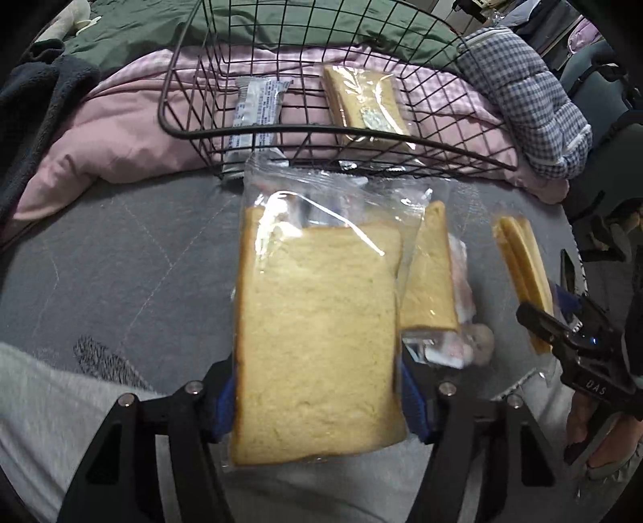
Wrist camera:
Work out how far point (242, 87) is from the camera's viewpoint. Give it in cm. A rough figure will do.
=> Maybe 20 centimetres.
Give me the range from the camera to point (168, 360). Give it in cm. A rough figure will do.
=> That's 17 centimetres.
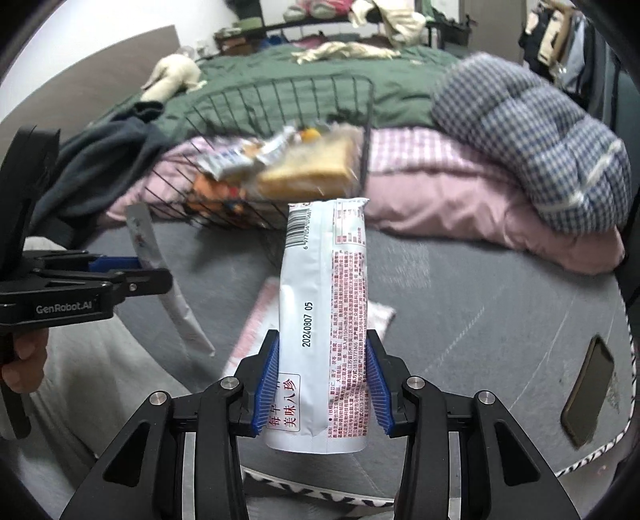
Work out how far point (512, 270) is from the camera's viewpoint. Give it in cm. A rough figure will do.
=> Maybe 27 centimetres.
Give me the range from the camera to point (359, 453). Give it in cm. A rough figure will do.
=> That's 18 centimetres.
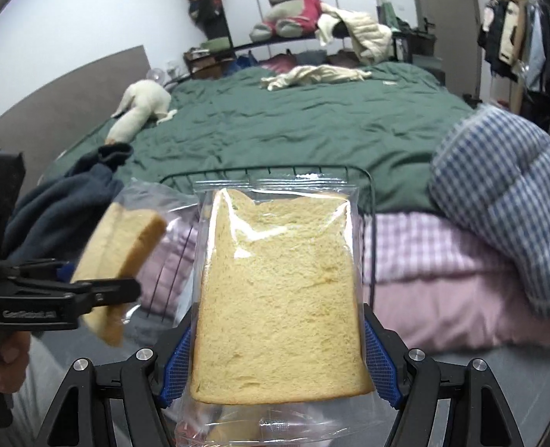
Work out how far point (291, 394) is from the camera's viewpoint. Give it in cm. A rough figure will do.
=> Maybe 9 centimetres.
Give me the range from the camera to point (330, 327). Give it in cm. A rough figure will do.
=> That's 10 centimetres.
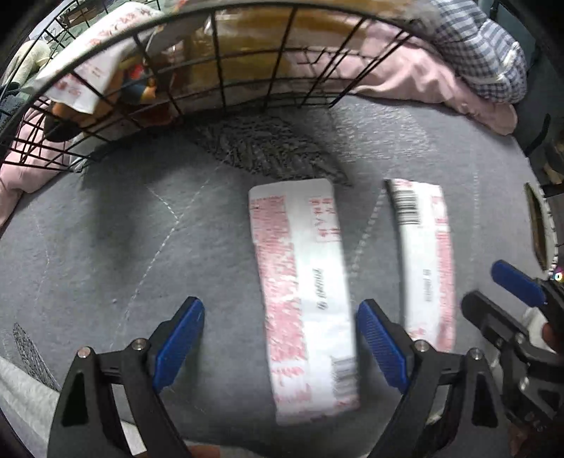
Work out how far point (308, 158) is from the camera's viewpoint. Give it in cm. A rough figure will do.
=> Maybe 13 centimetres.
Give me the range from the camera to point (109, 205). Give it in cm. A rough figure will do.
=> That's 11 centimetres.
